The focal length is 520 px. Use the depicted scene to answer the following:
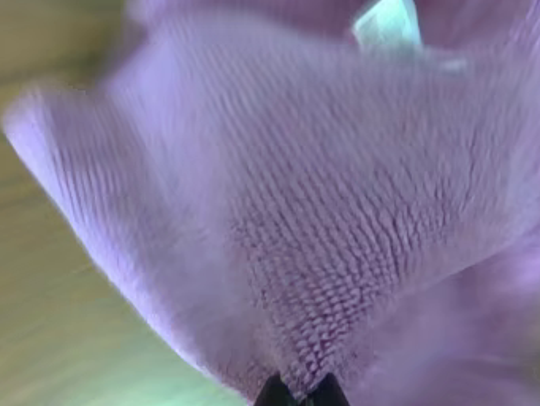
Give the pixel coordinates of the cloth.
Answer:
[346, 213]

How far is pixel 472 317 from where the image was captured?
0.652 feet

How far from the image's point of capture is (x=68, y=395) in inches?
8.48

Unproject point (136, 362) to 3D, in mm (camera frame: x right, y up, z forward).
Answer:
(-55, -66, 213)

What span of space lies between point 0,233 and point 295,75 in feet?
0.447

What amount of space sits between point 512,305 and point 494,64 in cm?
9.4

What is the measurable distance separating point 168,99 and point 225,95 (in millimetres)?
23

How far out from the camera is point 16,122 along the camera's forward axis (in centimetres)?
20.9

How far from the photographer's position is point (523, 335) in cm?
20.0

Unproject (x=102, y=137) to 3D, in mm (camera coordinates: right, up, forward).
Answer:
(-64, 25, 202)

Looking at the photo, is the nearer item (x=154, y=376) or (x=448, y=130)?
(x=448, y=130)

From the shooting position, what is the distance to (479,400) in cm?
19.5

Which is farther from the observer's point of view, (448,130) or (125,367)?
(125,367)

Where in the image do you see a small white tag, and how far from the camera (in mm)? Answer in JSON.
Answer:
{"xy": [388, 16], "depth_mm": 197}

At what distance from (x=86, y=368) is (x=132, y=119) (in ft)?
0.343

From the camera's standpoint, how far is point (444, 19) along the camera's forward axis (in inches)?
7.83

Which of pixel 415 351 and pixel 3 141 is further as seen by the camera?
pixel 3 141

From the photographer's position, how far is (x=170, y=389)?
21.2 cm

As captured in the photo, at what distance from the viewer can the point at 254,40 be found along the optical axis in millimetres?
194
